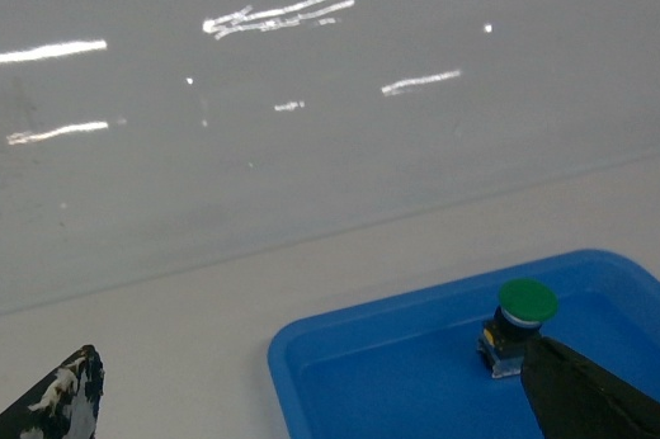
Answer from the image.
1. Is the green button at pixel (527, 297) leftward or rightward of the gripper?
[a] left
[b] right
b
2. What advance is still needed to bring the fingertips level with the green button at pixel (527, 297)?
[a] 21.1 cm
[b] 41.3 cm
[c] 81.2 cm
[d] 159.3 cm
a
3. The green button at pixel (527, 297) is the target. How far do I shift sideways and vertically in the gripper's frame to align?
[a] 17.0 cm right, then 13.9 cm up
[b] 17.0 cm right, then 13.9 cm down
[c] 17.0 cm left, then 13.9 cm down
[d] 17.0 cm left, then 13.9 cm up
b
